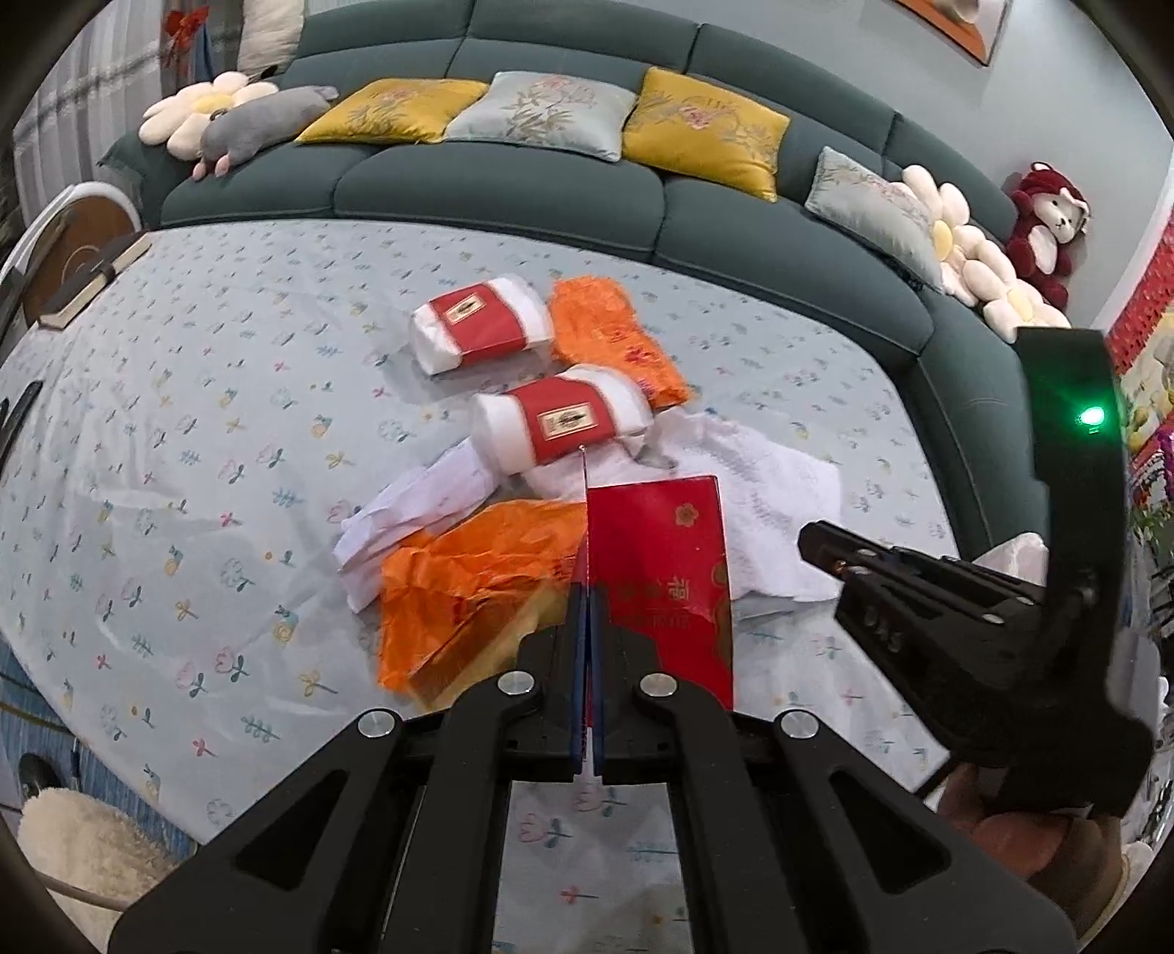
which way does the orange plastic bag near 454,588 need to move to get to the red envelope box near 654,538? left or right? Answer: right
Is the measured width of the orange plastic bag near 454,588 below 4 inches? Write 1 for yes and 0 for no. Answer: 1
